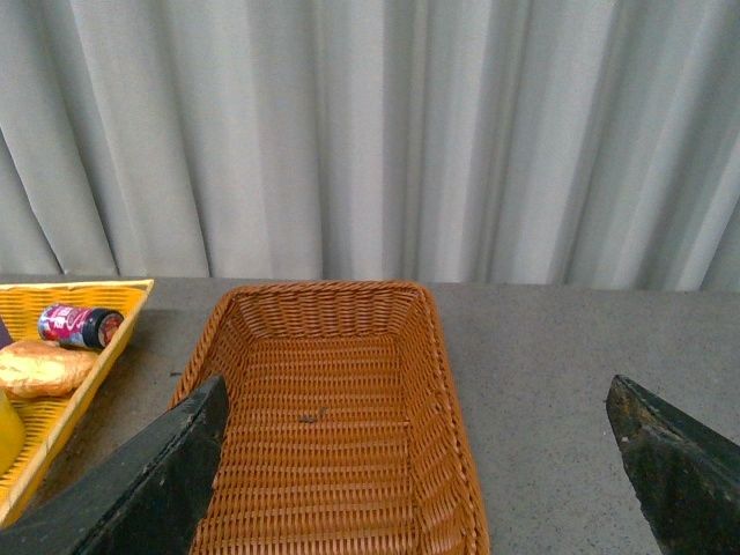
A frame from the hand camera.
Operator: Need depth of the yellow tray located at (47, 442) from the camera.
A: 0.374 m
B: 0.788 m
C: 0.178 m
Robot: A
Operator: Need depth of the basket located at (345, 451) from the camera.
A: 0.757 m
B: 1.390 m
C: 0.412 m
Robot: C
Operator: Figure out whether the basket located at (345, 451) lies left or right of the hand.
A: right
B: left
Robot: B
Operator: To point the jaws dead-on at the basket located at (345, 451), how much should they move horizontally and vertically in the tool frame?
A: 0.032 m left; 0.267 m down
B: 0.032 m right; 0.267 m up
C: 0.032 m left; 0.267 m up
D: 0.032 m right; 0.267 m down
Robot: A
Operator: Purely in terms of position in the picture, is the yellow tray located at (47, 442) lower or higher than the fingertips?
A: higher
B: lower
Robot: B
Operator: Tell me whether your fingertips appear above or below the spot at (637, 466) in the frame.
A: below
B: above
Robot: B
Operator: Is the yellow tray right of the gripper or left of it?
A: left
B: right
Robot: A
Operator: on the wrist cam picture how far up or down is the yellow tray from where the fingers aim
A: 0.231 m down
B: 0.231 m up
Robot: A
